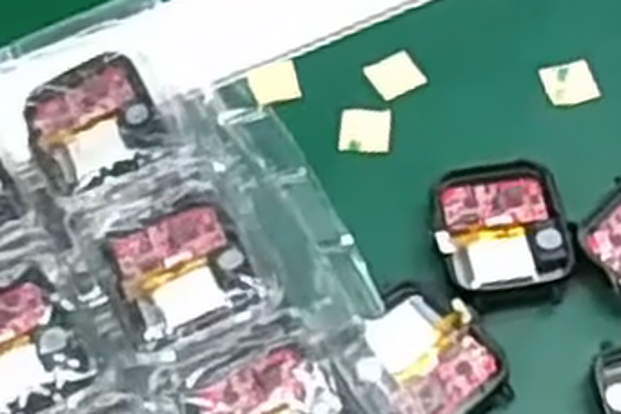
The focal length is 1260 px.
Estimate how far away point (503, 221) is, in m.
0.37
